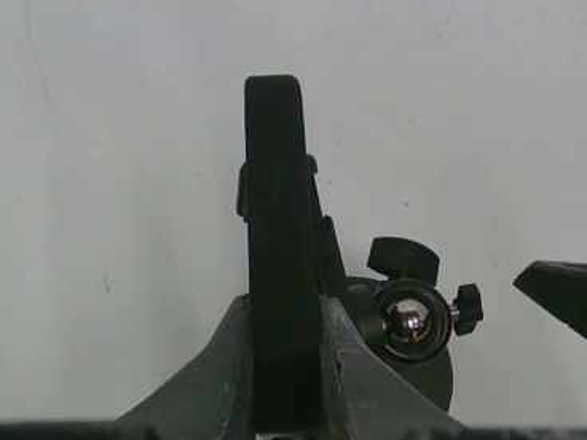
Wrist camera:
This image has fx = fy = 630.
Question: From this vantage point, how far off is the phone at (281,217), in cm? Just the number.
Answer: 12.1

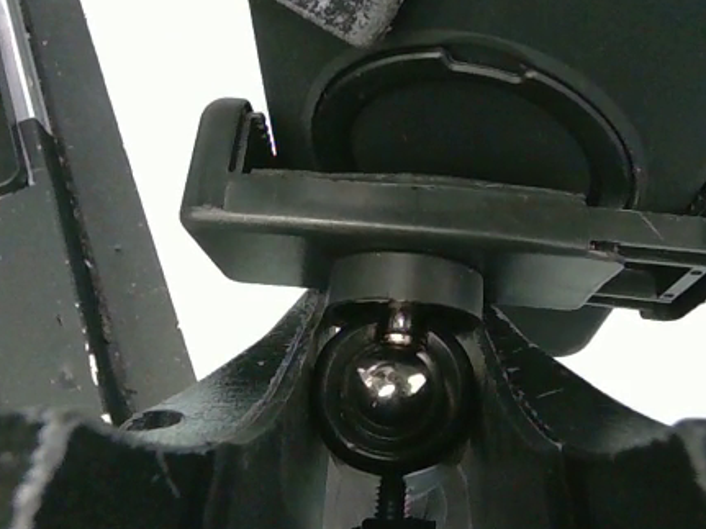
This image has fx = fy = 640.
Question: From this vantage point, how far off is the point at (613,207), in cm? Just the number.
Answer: 10.8

